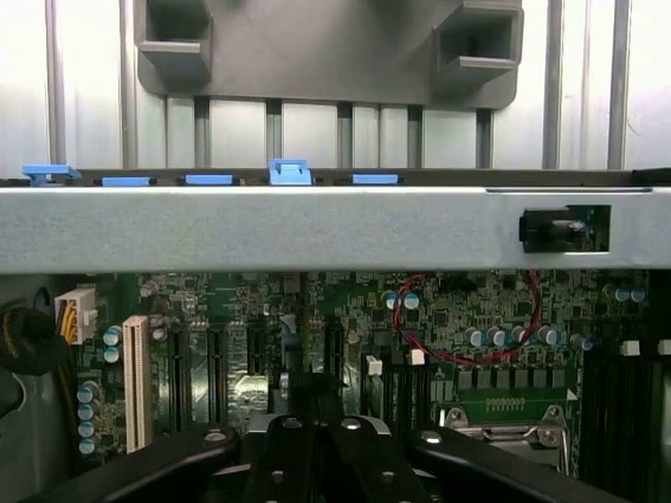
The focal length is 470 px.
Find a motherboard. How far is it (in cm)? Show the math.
Location: (223, 329)
Opposite edges: (77, 368), (581, 373)
Size in pixels = sqrt((581 - 77)^2 + (373 - 368)^2) = 504 px
Real size ≈ 27.3 cm
Depth = focal length * real size / size in pixels = 470 * 27.3 / 504 = 25.5 cm
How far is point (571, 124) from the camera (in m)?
0.268
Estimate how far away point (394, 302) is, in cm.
23.0
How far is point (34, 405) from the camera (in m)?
0.217
